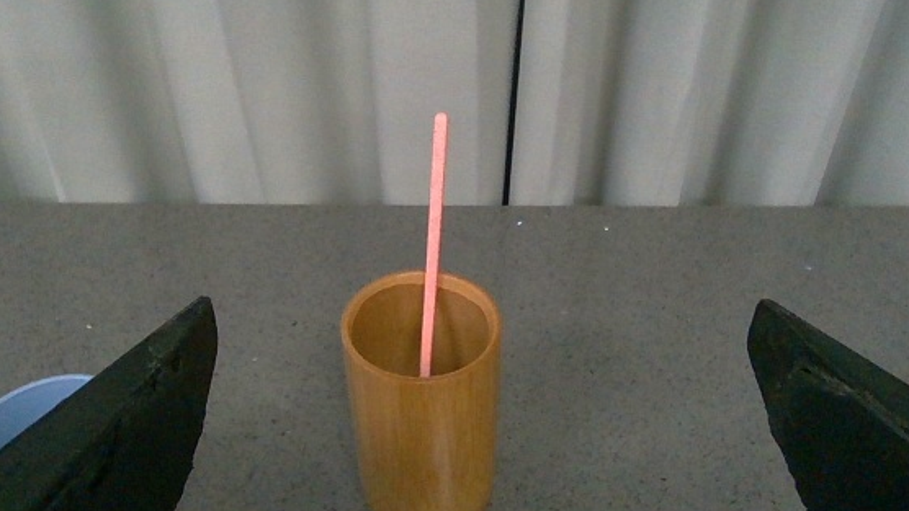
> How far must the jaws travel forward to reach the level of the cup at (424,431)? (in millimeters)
129mm
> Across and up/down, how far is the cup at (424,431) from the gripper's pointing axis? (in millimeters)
left by 5mm, down by 191mm
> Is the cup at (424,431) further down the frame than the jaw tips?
yes
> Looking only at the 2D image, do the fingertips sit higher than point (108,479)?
yes
